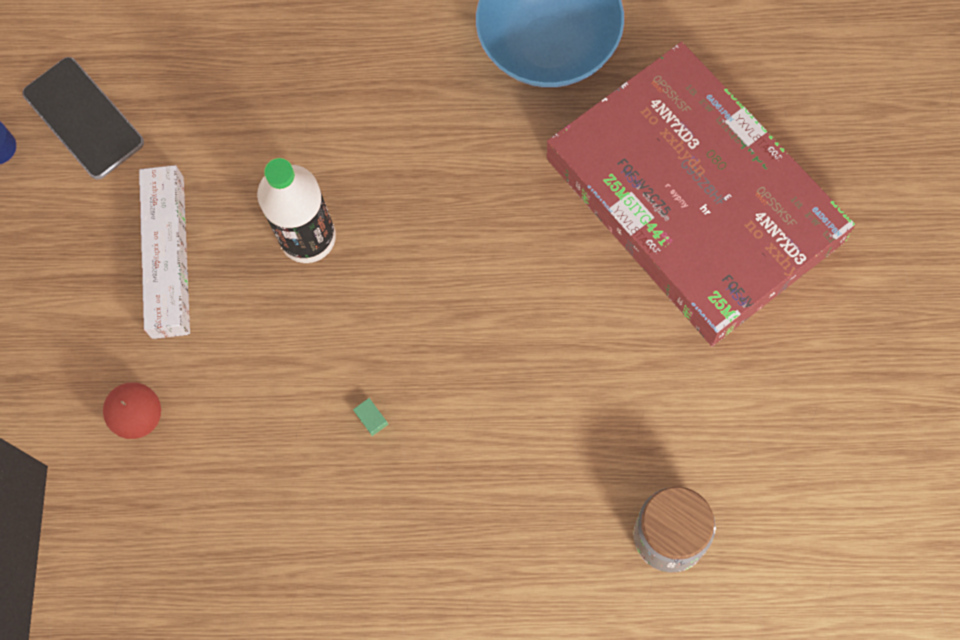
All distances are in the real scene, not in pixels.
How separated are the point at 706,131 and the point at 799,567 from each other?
500mm

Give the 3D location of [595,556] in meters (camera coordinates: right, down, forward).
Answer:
(0.125, 0.256, 1.490)

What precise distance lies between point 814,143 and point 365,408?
24.20 inches

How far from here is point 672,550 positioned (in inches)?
54.86

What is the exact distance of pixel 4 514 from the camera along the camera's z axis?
1.285 meters

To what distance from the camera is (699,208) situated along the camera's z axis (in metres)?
1.550

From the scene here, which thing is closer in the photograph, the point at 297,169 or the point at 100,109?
the point at 297,169

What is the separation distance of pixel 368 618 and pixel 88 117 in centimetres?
69.5

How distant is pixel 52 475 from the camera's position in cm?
154.3

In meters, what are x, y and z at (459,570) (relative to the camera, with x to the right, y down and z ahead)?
(-0.022, 0.272, 1.491)

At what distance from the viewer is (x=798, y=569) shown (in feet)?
4.845

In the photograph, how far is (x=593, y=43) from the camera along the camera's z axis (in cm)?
166.7

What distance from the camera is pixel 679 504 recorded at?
1.407 meters

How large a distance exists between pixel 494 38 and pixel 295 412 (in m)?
0.510

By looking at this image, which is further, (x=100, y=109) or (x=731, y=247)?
(x=100, y=109)

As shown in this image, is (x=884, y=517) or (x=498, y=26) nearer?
(x=884, y=517)

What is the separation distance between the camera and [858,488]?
1500mm

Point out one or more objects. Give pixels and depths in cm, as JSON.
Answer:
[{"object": "phone", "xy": [83, 118], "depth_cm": 166.8}, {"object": "jar", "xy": [674, 529], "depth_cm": 140.0}]
